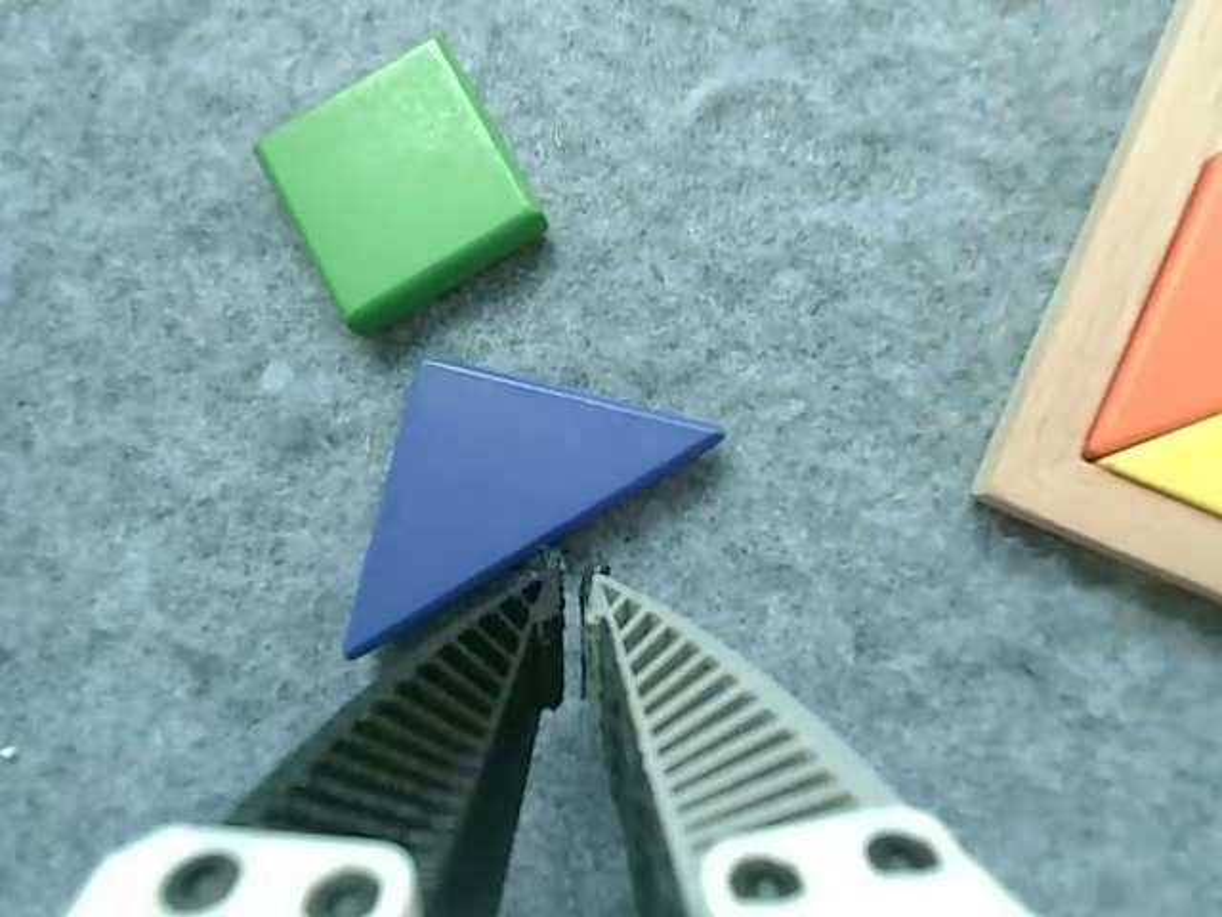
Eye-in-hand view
* **required jaw opening for the green square:** 0.035 meters.
* **measured distance the green square at [401, 182] to the tray at [1100, 390]:** 0.107 meters.
